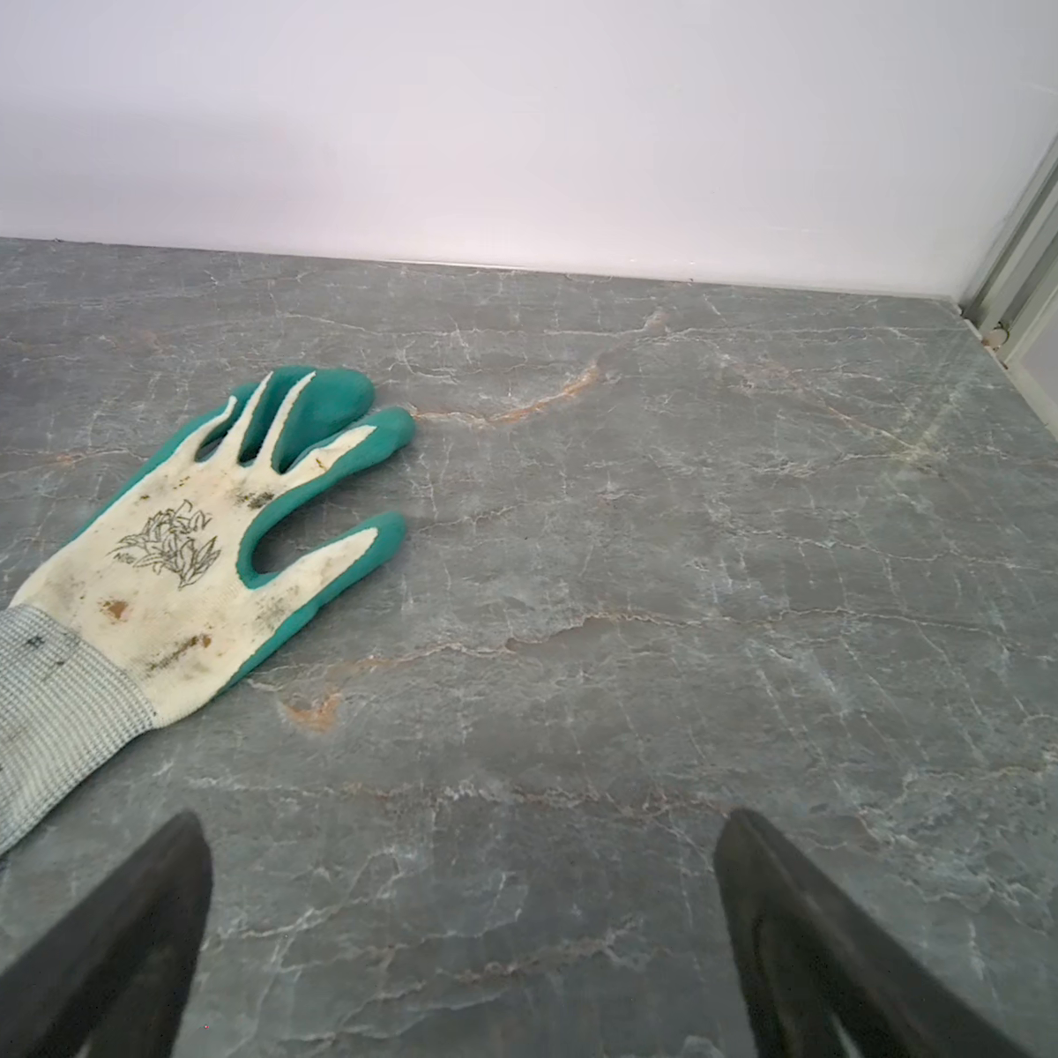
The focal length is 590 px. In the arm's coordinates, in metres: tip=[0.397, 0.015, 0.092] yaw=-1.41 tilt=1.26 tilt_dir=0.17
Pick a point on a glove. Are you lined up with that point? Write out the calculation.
Glove: pixel (158, 569)
Going straight down, the gripper lands at: (472, 968)
Offset right in the image ≈ -0.110 m
Offset up in the image ≈ 0.105 m
Image right, in the arm's axes = (cos(yaw), sin(yaw)) = (cos(-1.41), sin(-1.41)) = (0.160, -0.987)
Image up, in the arm's axes = (-sin(yaw), cos(yaw)) = (0.987, 0.160)
Move = offset right · image right + offset up · image up = -0.110 · (0.160, -0.987) + 0.105 · (0.987, 0.160) = (0.086, 0.125) m
Goal = tip + move = (0.397, 0.015) + (0.086, 0.125) = (0.483, 0.140) m
Length of the move = √(0.086² + 0.125²) = 0.152 m
Lined up (within 0.02 m)? 0.152 ≥ 0.02, so no
